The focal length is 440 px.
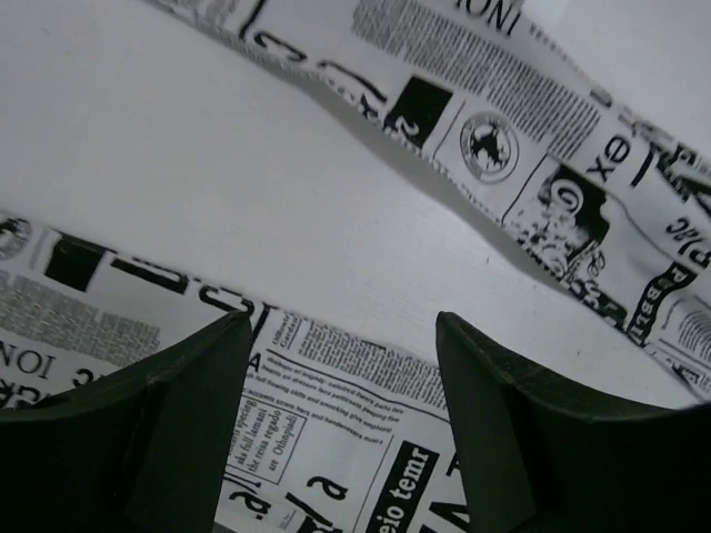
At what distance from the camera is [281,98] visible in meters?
0.304

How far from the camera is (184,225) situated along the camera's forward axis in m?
0.305

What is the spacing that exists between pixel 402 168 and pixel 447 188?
0.036 meters

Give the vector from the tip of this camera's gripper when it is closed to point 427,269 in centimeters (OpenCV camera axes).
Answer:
(5.7, -1.9, 17.5)

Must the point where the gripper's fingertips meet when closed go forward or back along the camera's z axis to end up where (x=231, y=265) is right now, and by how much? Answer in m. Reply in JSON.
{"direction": "forward", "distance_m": 0.161}

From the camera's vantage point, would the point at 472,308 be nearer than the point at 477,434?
No

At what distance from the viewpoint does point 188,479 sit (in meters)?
0.095

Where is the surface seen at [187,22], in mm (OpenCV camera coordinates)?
(-117, -171, 294)

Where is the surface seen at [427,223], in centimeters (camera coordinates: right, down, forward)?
(5.0, -3.6, 32.1)

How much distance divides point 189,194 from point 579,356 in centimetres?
32.0

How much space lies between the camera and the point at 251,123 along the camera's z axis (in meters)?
0.304

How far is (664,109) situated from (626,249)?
4.52 inches

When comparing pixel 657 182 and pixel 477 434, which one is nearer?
pixel 477 434

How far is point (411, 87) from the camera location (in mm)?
300

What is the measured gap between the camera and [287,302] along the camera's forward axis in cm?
31.7

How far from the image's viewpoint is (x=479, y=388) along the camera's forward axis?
3.79 inches

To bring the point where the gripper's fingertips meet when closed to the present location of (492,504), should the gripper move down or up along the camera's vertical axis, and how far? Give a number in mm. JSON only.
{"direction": "down", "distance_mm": 32}

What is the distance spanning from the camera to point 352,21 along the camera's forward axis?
0.304m

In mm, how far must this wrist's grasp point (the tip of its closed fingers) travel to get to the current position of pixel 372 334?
178

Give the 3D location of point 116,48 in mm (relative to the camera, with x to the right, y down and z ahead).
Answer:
(-165, -152, 292)

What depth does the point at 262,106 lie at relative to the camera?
303mm

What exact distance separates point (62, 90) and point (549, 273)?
362mm

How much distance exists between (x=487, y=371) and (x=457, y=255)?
242mm

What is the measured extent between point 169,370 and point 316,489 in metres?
0.277

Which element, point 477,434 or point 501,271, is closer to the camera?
point 477,434
